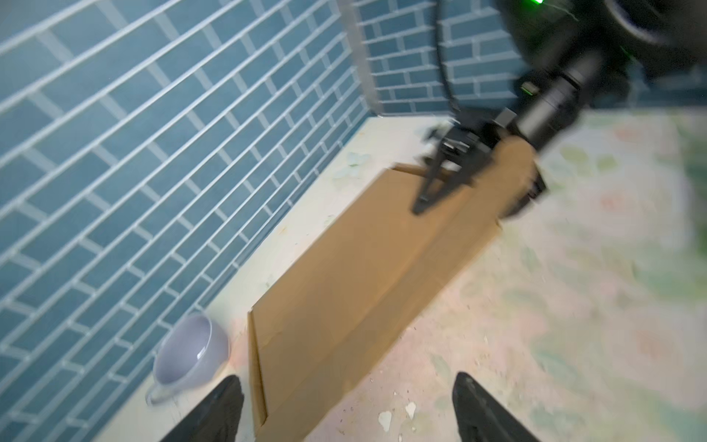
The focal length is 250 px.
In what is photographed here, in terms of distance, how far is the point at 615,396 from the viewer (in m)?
0.253

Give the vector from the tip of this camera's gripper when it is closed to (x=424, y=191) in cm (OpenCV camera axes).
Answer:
(8.0, -9.7, 15.0)

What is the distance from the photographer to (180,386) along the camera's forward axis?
39.3cm

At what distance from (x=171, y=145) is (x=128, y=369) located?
45.5cm

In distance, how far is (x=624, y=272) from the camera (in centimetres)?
30.9

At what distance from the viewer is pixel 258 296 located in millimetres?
541

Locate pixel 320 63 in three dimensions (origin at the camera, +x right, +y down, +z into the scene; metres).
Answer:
(-0.064, -0.450, 0.672)

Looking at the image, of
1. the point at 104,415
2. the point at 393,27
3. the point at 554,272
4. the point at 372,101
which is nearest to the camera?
the point at 554,272

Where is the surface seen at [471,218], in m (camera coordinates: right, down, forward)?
(0.111, -0.019, 0.216)

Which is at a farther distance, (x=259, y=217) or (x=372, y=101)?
(x=372, y=101)

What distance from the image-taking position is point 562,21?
0.194 m

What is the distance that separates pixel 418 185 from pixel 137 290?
57.9 centimetres

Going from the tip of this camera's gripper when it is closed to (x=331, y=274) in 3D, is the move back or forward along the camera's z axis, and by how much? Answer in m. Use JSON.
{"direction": "forward", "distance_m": 0.197}

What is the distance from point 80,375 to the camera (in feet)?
1.566

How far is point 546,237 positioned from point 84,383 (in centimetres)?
86.5

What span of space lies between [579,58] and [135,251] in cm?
68.8

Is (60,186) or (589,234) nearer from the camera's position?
(589,234)

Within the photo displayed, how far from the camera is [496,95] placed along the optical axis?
613mm

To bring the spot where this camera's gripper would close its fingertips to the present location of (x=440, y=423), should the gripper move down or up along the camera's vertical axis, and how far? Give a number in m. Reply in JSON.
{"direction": "down", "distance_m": 0.151}

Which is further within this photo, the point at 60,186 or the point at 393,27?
the point at 393,27

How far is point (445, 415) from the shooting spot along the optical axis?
298 mm

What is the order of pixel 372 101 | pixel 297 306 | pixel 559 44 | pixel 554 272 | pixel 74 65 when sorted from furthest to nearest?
pixel 372 101 → pixel 74 65 → pixel 554 272 → pixel 297 306 → pixel 559 44

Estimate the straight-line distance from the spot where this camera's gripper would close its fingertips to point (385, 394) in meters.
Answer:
0.286

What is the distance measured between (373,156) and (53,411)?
2.741 ft

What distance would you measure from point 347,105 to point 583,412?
80.6 cm

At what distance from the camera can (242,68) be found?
1.765 feet

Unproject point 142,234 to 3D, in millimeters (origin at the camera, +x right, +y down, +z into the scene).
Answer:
(-397, -15, 488)
